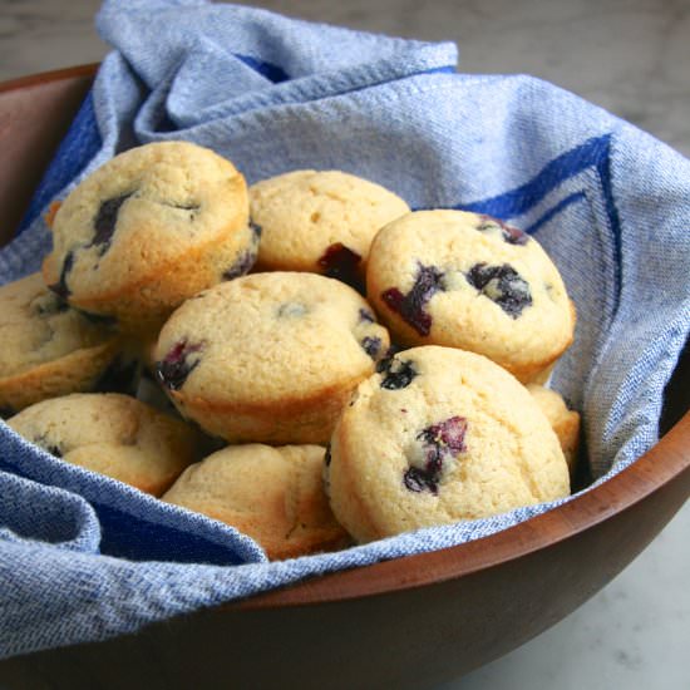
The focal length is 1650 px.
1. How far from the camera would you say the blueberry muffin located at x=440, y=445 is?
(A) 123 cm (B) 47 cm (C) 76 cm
(B) 47 cm
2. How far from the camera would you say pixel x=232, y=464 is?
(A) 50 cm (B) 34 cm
(A) 50 cm
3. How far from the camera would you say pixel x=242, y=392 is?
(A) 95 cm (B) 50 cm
(B) 50 cm
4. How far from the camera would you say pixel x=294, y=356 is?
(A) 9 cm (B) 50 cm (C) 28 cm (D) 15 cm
(B) 50 cm
